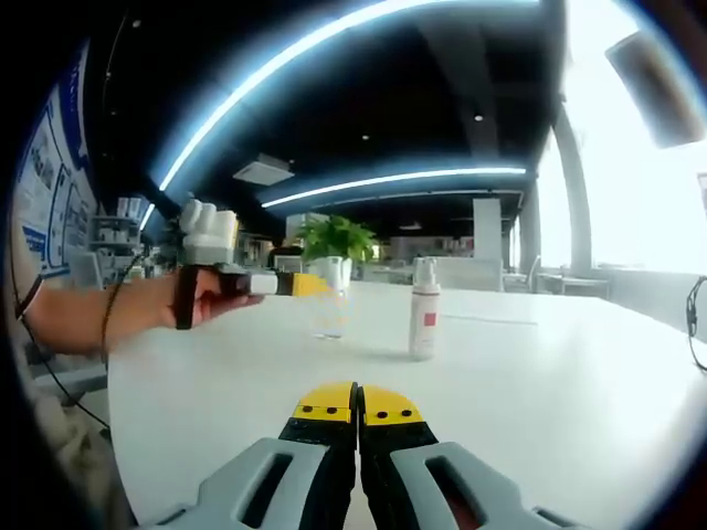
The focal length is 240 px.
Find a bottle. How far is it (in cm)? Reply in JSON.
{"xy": [425, 287], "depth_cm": 26.6}
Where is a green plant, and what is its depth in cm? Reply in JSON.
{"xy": [335, 236], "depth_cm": 90.7}
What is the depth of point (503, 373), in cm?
21.0
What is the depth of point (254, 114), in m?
2.127
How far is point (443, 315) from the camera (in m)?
0.524
